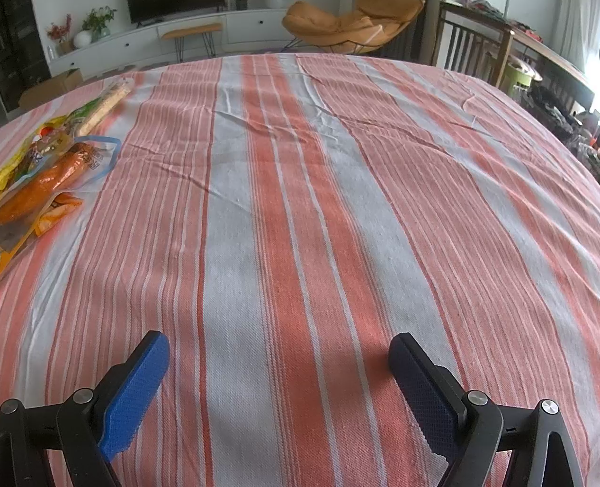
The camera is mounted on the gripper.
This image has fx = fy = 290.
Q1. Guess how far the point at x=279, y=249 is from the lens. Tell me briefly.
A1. About 13.9 cm from the camera.

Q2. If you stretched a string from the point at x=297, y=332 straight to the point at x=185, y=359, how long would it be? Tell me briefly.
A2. Around 4.7 cm.

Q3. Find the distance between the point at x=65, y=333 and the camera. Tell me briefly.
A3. Approximately 10.3 cm.

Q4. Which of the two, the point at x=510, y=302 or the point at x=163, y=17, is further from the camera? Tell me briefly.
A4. The point at x=163, y=17 lies farther out.

